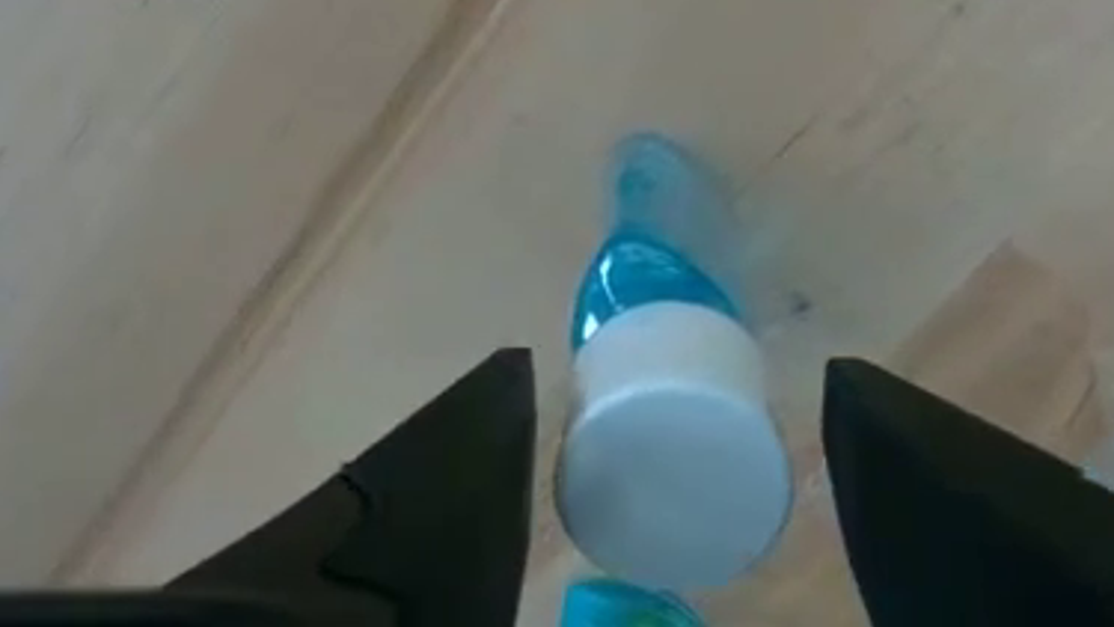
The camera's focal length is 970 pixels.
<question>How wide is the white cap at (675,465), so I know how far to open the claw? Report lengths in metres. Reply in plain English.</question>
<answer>The physical width of the white cap at (675,465) comes out to 0.021 metres.</answer>
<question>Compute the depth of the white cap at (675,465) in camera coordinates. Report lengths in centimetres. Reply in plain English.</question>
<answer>Looking through the camera, the white cap at (675,465) is about 9.0 centimetres away.</answer>
